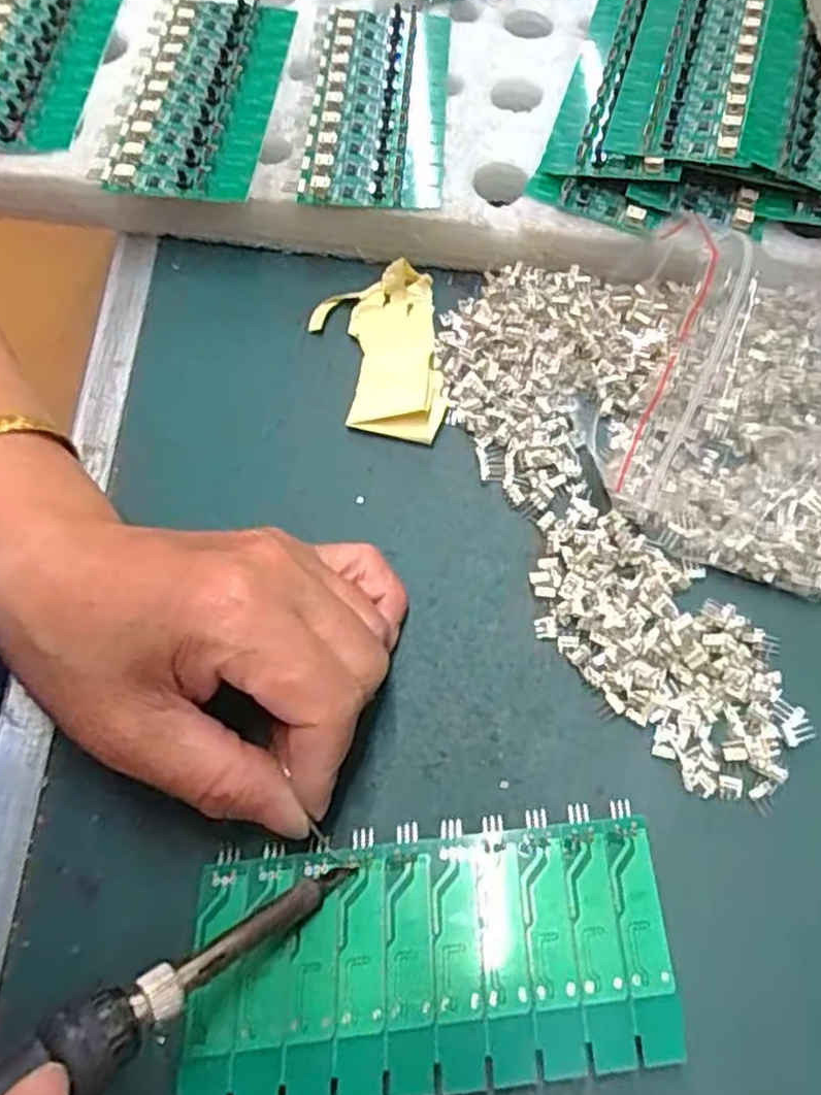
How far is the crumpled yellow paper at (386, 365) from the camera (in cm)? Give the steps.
Opposite edges: (402, 259), (402, 441)
Real span ~ 7.8 cm
Apparent span = 441 - 259 = 182 px
Focal length ~ 760 px
Depth = focal length * real span / apparent span = 760 * 7.8 / 182 = 32.6 cm
